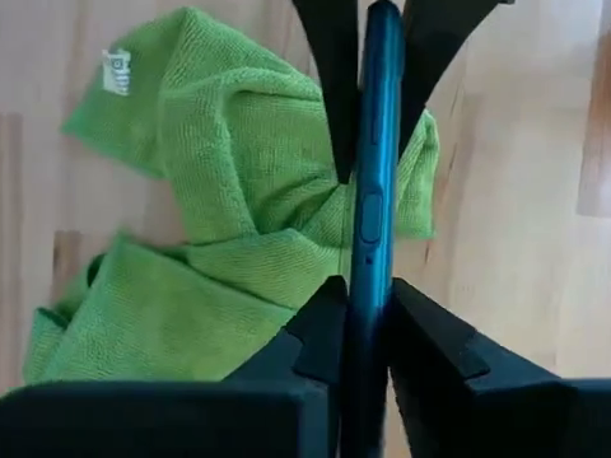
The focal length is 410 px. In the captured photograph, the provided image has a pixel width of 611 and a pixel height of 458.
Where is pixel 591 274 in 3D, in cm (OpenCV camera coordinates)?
(20.3, 3.2, 27.7)

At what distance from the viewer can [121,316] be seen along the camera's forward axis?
231 mm

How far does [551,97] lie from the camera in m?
0.264

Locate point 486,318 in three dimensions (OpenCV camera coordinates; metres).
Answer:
(0.123, 0.061, 0.271)

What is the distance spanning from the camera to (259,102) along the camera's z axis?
0.226 meters

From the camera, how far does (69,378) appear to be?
226 mm

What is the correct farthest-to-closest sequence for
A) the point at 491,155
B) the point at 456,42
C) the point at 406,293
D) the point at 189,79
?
the point at 491,155 → the point at 189,79 → the point at 456,42 → the point at 406,293

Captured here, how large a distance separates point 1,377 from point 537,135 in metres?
0.356

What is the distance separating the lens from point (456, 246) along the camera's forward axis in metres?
0.265

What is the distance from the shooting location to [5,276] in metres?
0.238

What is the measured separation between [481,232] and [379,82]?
198 mm

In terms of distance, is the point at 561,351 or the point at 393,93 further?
the point at 561,351

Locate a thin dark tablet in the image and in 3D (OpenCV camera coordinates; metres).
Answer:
(369, 191), at (0.015, -0.009, 0.098)

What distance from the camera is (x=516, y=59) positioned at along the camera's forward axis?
25.9cm

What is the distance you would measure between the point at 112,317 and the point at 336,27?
0.629 ft

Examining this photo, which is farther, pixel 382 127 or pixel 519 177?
pixel 519 177

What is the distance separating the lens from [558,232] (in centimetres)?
27.2

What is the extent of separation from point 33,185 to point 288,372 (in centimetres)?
23.2

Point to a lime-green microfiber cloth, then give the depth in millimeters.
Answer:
(224, 167), 220 millimeters
